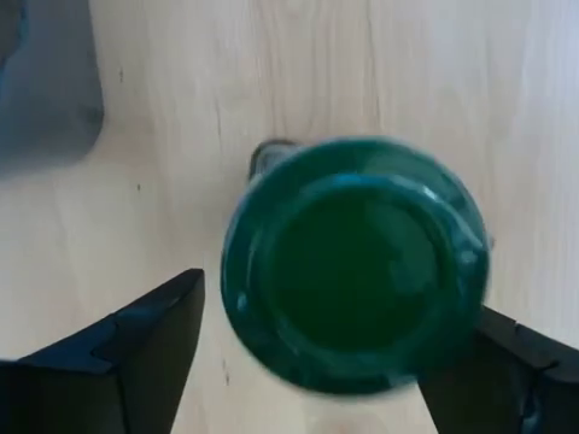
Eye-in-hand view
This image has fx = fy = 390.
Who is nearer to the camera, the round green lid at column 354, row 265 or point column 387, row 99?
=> The round green lid at column 354, row 265 is in front.
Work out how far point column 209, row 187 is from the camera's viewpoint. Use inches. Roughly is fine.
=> Roughly 6in from the viewpoint.
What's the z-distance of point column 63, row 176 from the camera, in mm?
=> It's about 156mm away.
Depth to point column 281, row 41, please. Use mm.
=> Its depth is about 155mm.
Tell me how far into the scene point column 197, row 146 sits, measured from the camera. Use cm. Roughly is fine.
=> Approximately 16cm.
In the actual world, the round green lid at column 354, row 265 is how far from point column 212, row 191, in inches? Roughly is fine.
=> 4in or so.
